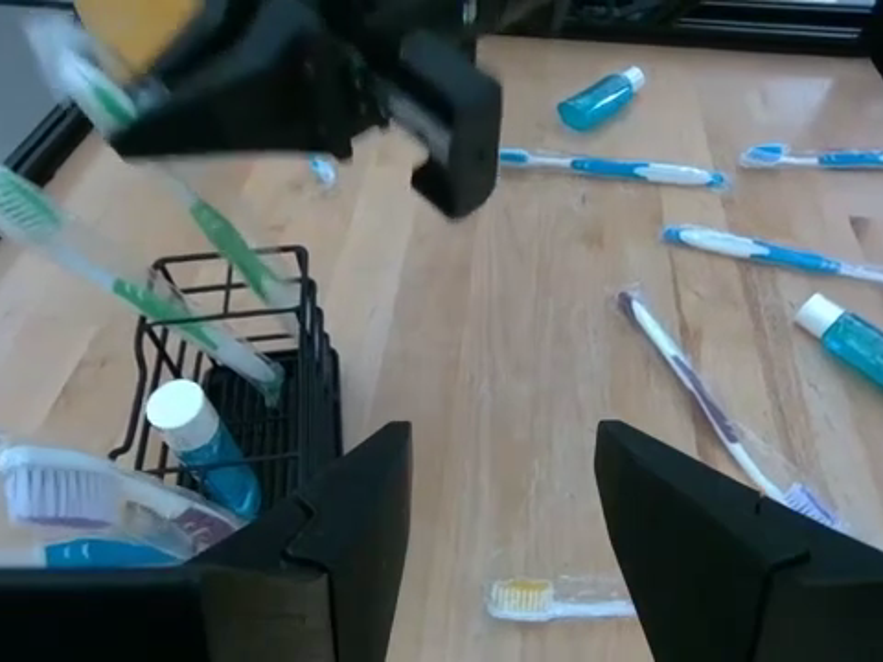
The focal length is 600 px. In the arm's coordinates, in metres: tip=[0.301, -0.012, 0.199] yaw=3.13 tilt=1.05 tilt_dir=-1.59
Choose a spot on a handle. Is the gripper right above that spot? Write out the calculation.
Handle: pixel (236, 249)
Spot straight below the gripper: below the image
Gap right in the image: about -0.105 m
Gap up in the image: about 0.148 m
Image right, in the arm's axes = (cos(yaw), sin(yaw)) = (cos(3.13), sin(3.13)) = (-1.000, 0.012)
Image up, in the arm's axes = (-sin(yaw), cos(yaw)) = (-0.012, -1.000)
Move = gap right * image right + gap up * image up = -0.105 * (-1.000, 0.012) + 0.148 * (-0.012, -1.000) = (0.103, -0.149) m
Target = tip + move = (0.301, -0.012) + (0.103, -0.149) = (0.404, -0.161) m
Length of the move = sqrt(0.103^2 + (-0.149)^2) = 0.181 m
Lined up (within 0.02 m)? 0.181 >= 0.02, so no
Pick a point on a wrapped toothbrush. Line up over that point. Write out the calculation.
Wrapped toothbrush: pixel (15, 199)
Spot straight below the gripper: below the image
Gap right in the image: about -0.152 m
Gap up in the image: about 0.102 m
Image right, in the arm's axes = (cos(yaw), sin(yaw)) = (cos(3.13), sin(3.13)) = (-1.000, 0.012)
Image up, in the arm's axes = (-sin(yaw), cos(yaw)) = (-0.012, -1.000)
Move = gap right * image right + gap up * image up = -0.152 * (-1.000, 0.012) + 0.102 * (-0.012, -1.000) = (0.151, -0.104) m
Target = tip + move = (0.301, -0.012) + (0.151, -0.104) = (0.452, -0.116) m
Length of the move = sqrt(0.151^2 + (-0.104)^2) = 0.183 m
Already lined up (within 0.02 m)? 0.183 >= 0.02, so no
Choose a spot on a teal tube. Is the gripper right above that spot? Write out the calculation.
Teal tube: pixel (199, 447)
Spot straight below the gripper: below the image
Gap right in the image: about -0.108 m
Gap up in the image: about 0.064 m
Image right, in the arm's axes = (cos(yaw), sin(yaw)) = (cos(3.13), sin(3.13)) = (-1.000, 0.012)
Image up, in the arm's axes = (-sin(yaw), cos(yaw)) = (-0.012, -1.000)
Move = gap right * image right + gap up * image up = -0.108 * (-1.000, 0.012) + 0.064 * (-0.012, -1.000) = (0.107, -0.065) m
Target = tip + move = (0.301, -0.012) + (0.107, -0.065) = (0.408, -0.077) m
Length of the move = sqrt(0.107^2 + (-0.065)^2) = 0.125 m
Lined up (within 0.02 m)? 0.125 >= 0.02, so no
